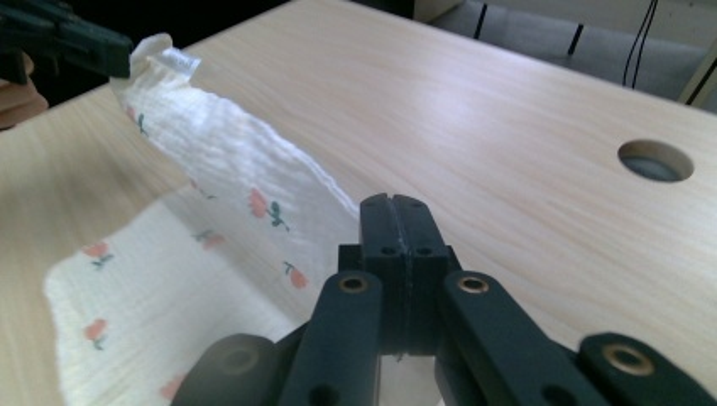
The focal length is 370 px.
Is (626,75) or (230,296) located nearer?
(230,296)

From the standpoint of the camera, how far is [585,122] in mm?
321

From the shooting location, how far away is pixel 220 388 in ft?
0.163

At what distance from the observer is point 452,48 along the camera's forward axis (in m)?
0.434

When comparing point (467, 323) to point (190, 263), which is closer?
point (467, 323)

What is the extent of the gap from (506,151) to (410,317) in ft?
0.876

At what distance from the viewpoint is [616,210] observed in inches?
10.14

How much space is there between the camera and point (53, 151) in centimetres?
40.0

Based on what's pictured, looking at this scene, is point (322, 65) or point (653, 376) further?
point (322, 65)

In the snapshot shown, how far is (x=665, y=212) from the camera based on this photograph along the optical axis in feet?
0.826

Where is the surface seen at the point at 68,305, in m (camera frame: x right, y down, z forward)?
(-0.208, 0.073, 0.263)

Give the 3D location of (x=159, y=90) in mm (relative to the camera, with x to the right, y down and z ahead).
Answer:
(-127, -73, 234)

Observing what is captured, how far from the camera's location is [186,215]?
0.307m

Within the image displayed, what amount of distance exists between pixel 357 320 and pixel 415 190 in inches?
9.48

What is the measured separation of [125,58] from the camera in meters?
0.234

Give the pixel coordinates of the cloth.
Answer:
[246,170]

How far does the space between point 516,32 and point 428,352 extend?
2.143 meters

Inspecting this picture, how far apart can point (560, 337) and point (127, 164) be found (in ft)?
1.301
